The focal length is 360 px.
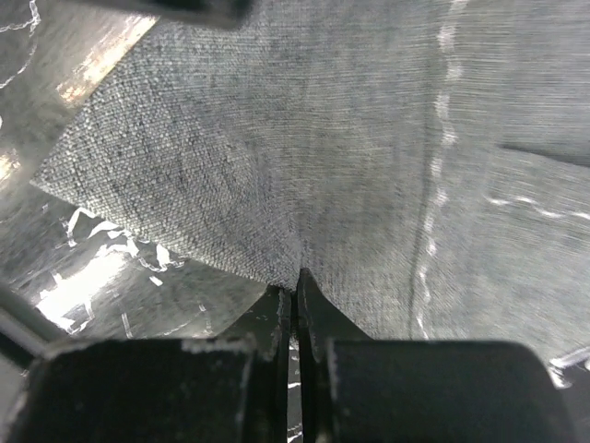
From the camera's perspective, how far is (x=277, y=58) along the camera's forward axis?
0.428 feet

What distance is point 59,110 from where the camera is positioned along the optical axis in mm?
145

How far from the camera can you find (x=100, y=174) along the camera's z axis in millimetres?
102

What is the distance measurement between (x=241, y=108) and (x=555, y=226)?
144mm

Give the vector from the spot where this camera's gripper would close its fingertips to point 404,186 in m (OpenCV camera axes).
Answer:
(0.047, -0.036, 0.006)

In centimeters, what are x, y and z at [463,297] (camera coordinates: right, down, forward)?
(7.9, 3.5, 17.3)

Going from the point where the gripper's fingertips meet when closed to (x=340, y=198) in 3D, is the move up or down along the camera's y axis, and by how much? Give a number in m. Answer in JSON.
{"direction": "up", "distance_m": 0.030}

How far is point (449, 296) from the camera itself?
0.172 m

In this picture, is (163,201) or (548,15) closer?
(163,201)

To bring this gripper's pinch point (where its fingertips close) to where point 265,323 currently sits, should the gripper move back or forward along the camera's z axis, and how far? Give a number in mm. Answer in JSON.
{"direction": "back", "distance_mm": 64}

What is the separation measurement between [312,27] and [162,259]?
12.2 centimetres

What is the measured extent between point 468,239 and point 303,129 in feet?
0.297

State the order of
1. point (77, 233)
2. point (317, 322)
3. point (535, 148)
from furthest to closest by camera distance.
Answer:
point (77, 233) → point (535, 148) → point (317, 322)

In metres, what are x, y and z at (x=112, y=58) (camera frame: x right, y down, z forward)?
(-0.071, -0.064, 0.136)

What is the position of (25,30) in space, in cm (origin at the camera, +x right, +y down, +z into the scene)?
(-10.1, -7.2, 13.3)

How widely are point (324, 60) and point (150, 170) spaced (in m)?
0.077

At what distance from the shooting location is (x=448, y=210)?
0.522 ft

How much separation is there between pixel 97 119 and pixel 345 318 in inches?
3.41

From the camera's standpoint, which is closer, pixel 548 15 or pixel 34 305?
pixel 548 15

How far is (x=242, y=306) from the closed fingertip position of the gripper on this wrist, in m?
0.052

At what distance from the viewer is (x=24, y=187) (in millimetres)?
159

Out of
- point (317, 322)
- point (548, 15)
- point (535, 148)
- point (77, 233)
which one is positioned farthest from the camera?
point (77, 233)

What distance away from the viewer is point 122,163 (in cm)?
10.2

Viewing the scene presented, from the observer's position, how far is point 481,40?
132mm

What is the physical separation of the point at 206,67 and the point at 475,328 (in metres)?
0.168

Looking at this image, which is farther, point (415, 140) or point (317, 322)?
point (415, 140)

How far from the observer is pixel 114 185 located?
10.3 cm
